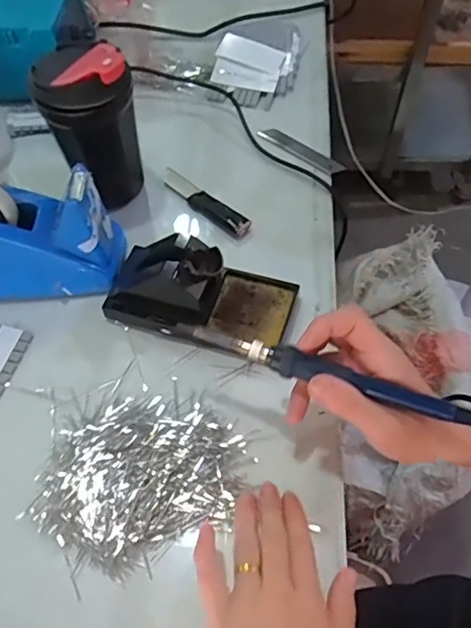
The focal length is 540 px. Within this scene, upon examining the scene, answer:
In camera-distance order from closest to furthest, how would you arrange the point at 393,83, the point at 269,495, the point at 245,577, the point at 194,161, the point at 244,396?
the point at 245,577, the point at 269,495, the point at 244,396, the point at 194,161, the point at 393,83

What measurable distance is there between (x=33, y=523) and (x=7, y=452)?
0.06m

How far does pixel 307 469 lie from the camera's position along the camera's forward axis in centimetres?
41.1

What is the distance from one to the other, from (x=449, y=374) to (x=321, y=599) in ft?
1.94

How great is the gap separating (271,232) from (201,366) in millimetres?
164

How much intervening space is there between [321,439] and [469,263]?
4.005 ft

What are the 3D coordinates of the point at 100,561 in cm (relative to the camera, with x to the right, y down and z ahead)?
(-9.4, 17.4, 37.6)

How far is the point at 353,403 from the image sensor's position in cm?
34.7

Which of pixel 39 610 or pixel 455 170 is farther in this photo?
pixel 455 170

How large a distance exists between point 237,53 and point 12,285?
38.6cm

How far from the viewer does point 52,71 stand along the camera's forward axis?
1.469ft

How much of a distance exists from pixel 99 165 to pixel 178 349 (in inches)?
7.44

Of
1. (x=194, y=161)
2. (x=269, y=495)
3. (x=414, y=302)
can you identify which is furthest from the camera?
(x=414, y=302)

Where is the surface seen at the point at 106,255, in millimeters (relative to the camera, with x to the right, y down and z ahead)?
(-117, -53, 490)

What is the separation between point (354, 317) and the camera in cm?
35.1

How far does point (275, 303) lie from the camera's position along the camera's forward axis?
0.48 meters

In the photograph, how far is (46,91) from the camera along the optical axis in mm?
443

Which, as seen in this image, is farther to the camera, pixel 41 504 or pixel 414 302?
pixel 414 302

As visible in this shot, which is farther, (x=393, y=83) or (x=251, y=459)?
(x=393, y=83)

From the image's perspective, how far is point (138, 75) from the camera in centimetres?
65.7

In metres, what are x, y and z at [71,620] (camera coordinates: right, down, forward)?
(-0.109, 0.204, 0.356)

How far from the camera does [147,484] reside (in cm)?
40.0

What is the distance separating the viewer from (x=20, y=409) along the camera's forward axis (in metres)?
0.44
